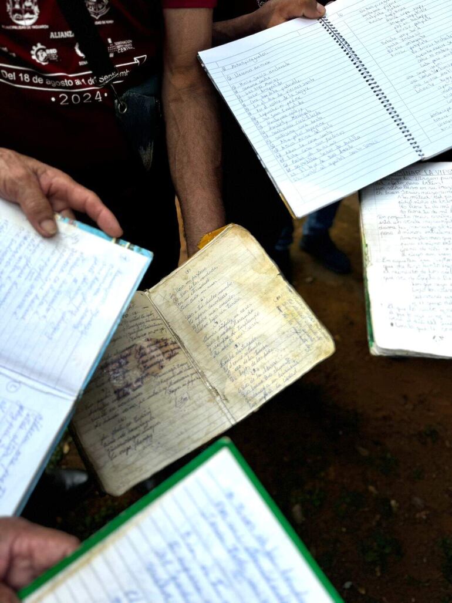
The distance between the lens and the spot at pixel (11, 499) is 61.6 centimetres.
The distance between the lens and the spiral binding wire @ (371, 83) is 84.6 centimetres.
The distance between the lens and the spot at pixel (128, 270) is 68.7 centimetres.
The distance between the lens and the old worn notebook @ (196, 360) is 77.9 centimetres.
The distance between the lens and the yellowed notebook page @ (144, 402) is 75.6 centimetres.
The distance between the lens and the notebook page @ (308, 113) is 83.3 centimetres.
